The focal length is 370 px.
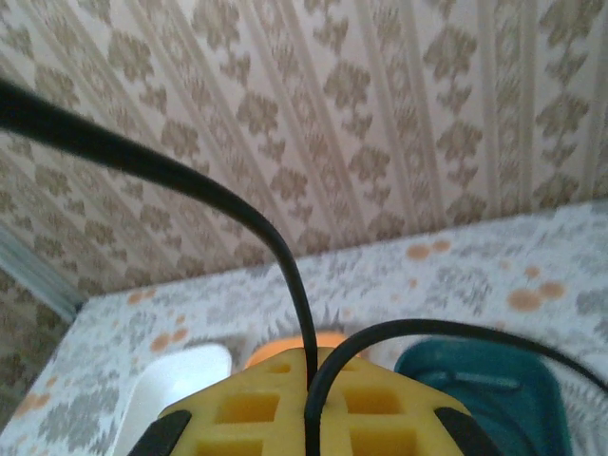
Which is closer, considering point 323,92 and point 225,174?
point 323,92

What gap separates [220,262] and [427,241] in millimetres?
420

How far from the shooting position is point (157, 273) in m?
0.827

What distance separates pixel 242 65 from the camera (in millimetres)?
520

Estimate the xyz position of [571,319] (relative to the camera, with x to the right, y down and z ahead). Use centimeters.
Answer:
(33.8, 11.7, 46.8)

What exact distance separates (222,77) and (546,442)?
1.950 ft

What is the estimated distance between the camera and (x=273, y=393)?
7.0 cm

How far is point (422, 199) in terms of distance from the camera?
25.21 inches

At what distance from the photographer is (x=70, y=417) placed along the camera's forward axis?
627mm

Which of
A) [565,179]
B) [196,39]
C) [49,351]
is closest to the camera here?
[196,39]

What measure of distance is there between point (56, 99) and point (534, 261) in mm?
775

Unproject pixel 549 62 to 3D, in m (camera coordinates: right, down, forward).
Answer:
(0.320, -0.218, 0.483)

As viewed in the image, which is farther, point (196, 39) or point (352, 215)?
point (352, 215)

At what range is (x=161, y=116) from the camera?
58.0 centimetres

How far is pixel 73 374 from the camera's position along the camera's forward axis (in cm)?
70.3

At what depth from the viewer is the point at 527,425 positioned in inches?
15.71

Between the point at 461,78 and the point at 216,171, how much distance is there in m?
0.407
